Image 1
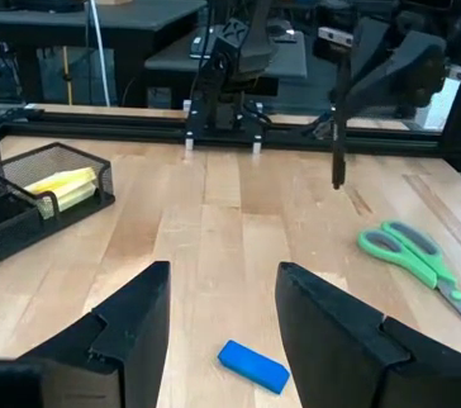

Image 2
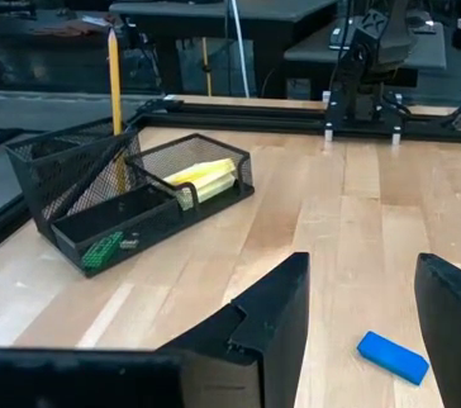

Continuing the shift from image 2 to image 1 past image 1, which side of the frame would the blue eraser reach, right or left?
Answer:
left
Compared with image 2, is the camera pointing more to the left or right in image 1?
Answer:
right
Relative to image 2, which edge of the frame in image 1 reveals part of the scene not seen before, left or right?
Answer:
right
